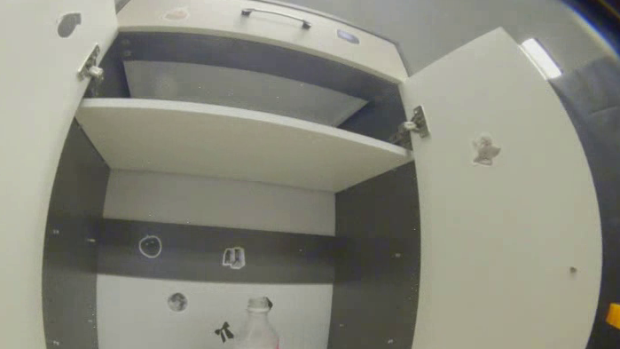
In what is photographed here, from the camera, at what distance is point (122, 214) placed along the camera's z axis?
0.443 meters

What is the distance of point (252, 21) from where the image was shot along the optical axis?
43.4cm

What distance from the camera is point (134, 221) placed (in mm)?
445

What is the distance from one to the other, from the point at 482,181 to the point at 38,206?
0.511 meters

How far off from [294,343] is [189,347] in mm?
222

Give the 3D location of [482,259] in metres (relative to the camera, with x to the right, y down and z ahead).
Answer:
(0.225, 0.101, 0.296)

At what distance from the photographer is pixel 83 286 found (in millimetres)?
301

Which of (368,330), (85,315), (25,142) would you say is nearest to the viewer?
(25,142)

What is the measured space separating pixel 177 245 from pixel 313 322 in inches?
13.50

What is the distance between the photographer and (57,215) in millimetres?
233

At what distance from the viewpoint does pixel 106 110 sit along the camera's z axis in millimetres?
296

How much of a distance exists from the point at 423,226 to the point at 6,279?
0.511m

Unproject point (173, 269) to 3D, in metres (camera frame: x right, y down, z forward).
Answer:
(-0.248, 0.192, 0.445)

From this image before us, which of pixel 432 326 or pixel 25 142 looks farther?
pixel 432 326

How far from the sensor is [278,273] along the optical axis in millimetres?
535

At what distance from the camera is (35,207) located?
171mm

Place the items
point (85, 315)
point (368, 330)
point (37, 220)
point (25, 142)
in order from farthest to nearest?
point (368, 330) > point (85, 315) > point (37, 220) > point (25, 142)

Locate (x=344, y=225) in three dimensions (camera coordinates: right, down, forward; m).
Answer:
(0.077, 0.122, 0.610)

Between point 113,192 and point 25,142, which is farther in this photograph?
point 113,192

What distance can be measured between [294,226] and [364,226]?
0.149m

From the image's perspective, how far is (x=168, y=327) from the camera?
1.303 ft

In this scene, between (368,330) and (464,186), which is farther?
(368,330)

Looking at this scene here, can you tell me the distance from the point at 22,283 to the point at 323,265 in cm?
55.1
